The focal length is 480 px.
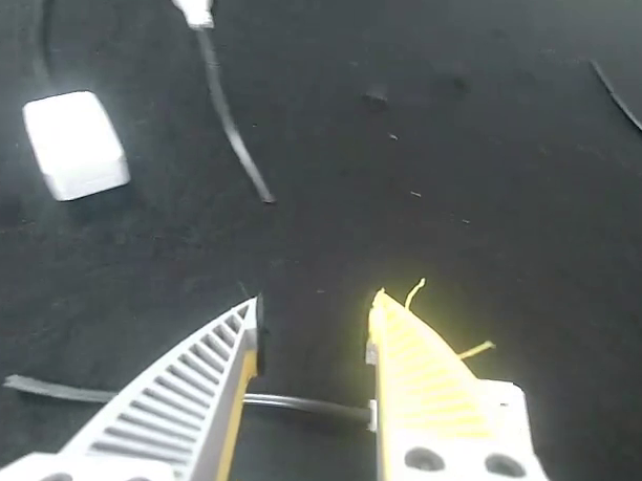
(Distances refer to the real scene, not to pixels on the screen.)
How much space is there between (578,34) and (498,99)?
0.124 metres

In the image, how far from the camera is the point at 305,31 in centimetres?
31.0

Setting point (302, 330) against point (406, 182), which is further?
point (406, 182)

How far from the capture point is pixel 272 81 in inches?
11.00

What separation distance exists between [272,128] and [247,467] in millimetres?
168

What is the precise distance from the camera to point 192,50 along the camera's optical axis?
0.280m

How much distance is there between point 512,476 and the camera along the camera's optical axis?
2.94 inches

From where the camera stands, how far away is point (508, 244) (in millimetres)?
249

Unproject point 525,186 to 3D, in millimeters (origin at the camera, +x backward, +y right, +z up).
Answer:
(-274, 115, 31)

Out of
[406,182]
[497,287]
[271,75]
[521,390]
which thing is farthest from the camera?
[271,75]

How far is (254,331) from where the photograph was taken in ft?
0.378

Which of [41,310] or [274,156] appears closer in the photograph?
[41,310]

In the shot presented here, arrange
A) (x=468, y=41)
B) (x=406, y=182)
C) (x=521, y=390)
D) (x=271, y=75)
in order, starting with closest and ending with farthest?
(x=521, y=390), (x=406, y=182), (x=271, y=75), (x=468, y=41)

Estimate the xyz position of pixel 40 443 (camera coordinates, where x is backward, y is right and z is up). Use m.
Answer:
(-0.162, -0.096, -0.070)

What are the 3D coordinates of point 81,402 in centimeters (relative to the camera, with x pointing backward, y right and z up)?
(-17.1, -8.6, -5.9)

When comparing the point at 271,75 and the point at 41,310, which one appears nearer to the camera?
the point at 41,310

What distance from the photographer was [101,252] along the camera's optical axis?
202 millimetres

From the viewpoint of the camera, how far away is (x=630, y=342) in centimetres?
23.3

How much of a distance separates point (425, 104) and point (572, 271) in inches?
4.98

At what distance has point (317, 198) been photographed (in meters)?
0.239

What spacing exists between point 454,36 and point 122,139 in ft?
0.777

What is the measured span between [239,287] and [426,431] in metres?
0.135

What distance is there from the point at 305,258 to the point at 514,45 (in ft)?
0.794
